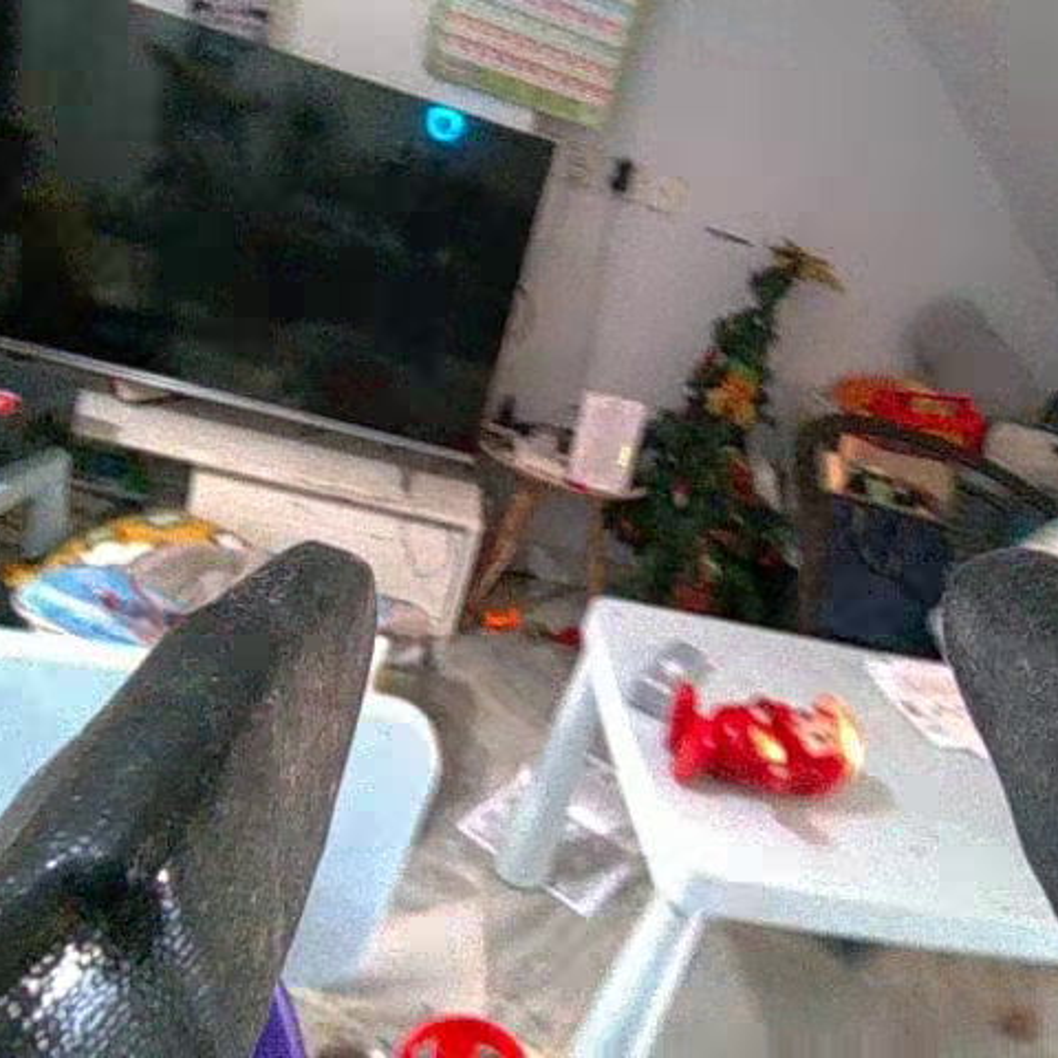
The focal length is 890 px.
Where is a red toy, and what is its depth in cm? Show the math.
Pixel: (774, 748)
Opposite edges: (668, 731), (861, 749)
Apparent span = √((861 - 668)² + (749 - 731)²) = 194 px
True span ≈ 17.7 cm
Depth = focal length · true span / apparent span = 890 · 17.7 / 194 = 81.2 cm
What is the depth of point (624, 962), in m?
0.77
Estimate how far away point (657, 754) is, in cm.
82.2
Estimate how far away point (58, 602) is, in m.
0.97
